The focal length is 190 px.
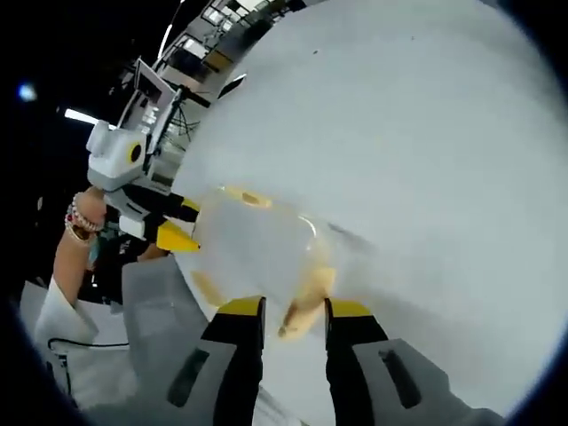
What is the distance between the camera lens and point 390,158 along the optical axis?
6.50 inches

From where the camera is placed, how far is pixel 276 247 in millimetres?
228

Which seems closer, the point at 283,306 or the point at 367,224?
the point at 367,224

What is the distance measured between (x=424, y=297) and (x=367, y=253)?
0.227 feet

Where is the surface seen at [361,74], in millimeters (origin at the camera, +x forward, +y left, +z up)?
(208, -107, 213)

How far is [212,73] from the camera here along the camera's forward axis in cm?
406.0

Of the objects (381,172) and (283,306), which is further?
(283,306)

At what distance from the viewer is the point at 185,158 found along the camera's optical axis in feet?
1.919

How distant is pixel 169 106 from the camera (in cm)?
51.9

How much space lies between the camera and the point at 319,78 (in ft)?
0.847

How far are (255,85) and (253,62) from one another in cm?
22.9

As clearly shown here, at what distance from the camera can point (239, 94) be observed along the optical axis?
1.465ft

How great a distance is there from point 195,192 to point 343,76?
41.2cm

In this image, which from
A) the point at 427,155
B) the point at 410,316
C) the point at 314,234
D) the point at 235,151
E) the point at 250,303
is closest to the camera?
the point at 250,303

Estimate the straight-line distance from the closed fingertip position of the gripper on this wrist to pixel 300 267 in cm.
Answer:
7.3

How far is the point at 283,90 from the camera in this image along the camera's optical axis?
311 mm

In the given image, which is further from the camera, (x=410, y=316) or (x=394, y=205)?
(x=394, y=205)

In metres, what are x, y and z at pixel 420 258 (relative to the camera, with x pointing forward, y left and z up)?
(0.129, -0.110, -0.036)

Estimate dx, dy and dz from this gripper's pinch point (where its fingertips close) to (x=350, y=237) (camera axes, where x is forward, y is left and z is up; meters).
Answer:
(0.047, -0.046, 0.034)

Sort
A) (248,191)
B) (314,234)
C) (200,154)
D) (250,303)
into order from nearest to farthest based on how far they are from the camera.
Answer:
(250,303) < (314,234) < (248,191) < (200,154)

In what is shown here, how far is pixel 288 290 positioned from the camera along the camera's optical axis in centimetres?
20.2

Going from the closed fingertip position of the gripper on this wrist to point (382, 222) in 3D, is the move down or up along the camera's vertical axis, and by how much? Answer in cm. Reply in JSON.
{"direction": "up", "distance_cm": 4.9}

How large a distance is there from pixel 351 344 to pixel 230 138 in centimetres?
42.4

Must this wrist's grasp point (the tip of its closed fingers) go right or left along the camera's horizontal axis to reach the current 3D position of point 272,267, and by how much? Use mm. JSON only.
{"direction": "left", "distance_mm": 34}

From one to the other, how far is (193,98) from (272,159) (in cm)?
79.1

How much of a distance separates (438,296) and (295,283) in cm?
14.8

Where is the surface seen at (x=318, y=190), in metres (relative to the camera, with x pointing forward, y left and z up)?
(0.210, -0.032, 0.029)
